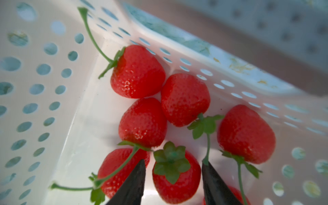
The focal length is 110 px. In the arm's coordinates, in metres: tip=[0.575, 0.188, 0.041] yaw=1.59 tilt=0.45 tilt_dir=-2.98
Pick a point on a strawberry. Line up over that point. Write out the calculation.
Strawberry: at (177, 184)
Where the gripper would land: (170, 165)
Error right in the image ≈ 0.006 m
Error up in the image ≈ -0.004 m
Image right, in the arm's axes = (cos(yaw), sin(yaw)) = (cos(1.59), sin(1.59)) = (-0.019, 1.000)
Image up, in the arm's axes = (-sin(yaw), cos(yaw)) = (-1.000, -0.019)
Move = error right * image right + error up * image up = 0.006 * (-0.019, 1.000) + (-0.004) * (-1.000, -0.019) = (0.004, 0.006) m
Goal = tip + move = (0.575, 0.188) + (0.004, 0.006) = (0.579, 0.194) m
Length of the move = sqrt(0.004^2 + 0.006^2) = 0.007 m
Lined up to begin with (within 0.02 m)? 0.007 < 0.02, so yes
